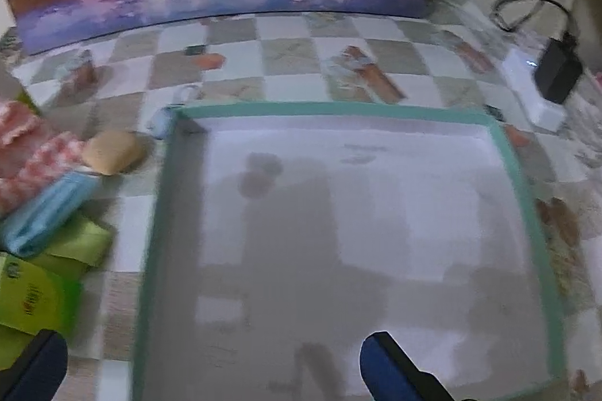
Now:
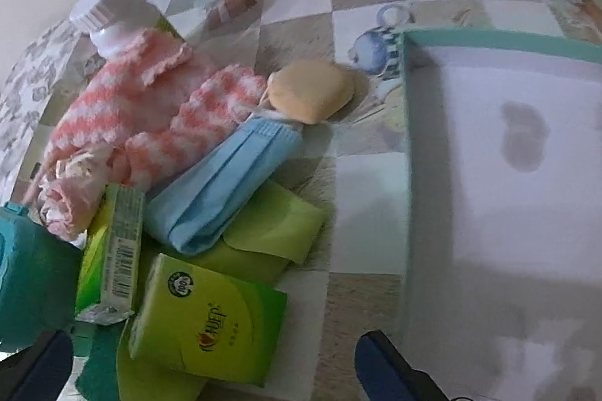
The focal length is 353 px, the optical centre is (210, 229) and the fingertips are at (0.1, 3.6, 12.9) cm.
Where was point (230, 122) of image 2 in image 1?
[58, 173]
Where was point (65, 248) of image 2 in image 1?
out of view
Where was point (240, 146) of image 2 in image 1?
[58, 190]
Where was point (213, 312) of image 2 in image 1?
[33, 289]
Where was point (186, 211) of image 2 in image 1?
[21, 230]
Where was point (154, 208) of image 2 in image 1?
[2, 227]
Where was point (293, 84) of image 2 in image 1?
[100, 148]
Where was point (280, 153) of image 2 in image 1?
[84, 194]
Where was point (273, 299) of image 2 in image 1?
[71, 286]
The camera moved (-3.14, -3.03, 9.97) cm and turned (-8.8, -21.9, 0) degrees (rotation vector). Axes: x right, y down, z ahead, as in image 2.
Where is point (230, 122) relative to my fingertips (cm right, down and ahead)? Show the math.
Match in image 1: (58, 173)
Lens distortion: too large to triangulate
Estimated depth ≈ 21.9 cm
Right of the camera ≈ 1.3 cm
Down from the camera ≈ -6.8 cm
Offset = (right, down, depth) − fingertips = (1.3, -6.8, 21.9) − (0.1, 3.6, 12.9) = (1.2, -10.4, 9.0) cm
Is that point where the fingertips would close? no
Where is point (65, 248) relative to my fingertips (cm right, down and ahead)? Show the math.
Match in image 1: out of view, so can't triangulate
Estimated depth ≈ 19.1 cm
Right of the camera ≈ -8.3 cm
Down from the camera ≈ 1.1 cm
Offset = (right, down, depth) − fingertips = (-8.3, 1.1, 19.1) − (0.1, 3.6, 12.9) = (-8.4, -2.5, 6.2) cm
Is that point where the fingertips would close? no
